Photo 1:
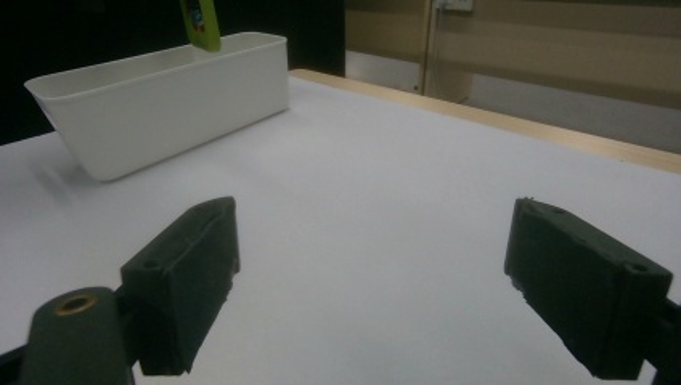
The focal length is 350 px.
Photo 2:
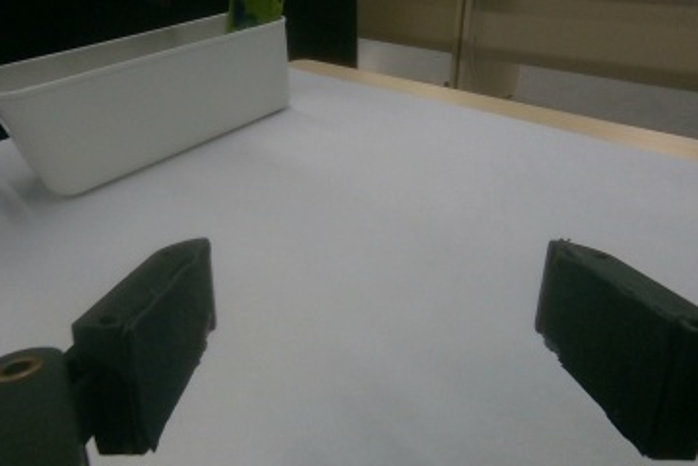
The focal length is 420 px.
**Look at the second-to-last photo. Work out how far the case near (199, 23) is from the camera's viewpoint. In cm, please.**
It's 39.1 centimetres away.

